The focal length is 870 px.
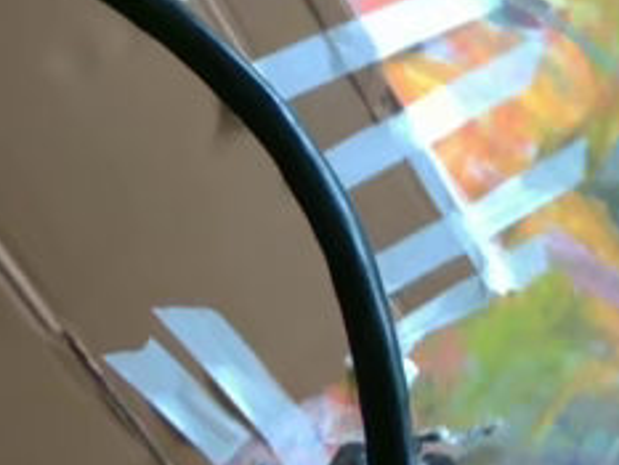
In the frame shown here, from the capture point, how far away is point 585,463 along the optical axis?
42.43 inches

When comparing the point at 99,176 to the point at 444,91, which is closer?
the point at 99,176

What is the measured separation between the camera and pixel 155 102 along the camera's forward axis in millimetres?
869

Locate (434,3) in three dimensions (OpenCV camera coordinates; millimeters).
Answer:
(135, -246, 908)

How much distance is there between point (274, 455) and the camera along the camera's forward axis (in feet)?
3.240

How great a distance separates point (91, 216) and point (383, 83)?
0.328m

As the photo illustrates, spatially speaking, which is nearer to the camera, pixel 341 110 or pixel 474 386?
pixel 341 110

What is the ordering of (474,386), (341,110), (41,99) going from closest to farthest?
(41,99) → (341,110) → (474,386)

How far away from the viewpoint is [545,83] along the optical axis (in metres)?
0.956

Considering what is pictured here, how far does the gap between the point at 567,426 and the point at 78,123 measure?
676 mm

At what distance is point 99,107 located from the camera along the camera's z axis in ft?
2.823

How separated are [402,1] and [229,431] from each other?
50.1 centimetres

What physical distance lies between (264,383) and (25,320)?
25.4 cm

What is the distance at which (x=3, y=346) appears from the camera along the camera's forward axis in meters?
0.898

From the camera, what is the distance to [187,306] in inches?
36.43

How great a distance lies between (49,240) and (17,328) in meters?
0.094

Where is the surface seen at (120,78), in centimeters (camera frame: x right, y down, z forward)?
(-18.0, -15.1, 85.8)

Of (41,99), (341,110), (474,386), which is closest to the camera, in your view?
(41,99)

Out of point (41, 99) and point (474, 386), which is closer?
point (41, 99)

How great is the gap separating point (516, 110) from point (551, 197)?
4.51 inches

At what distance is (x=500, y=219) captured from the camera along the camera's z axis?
0.981 m

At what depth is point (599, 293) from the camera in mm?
1031

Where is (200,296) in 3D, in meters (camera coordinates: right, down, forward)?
(-0.110, 0.065, 0.926)
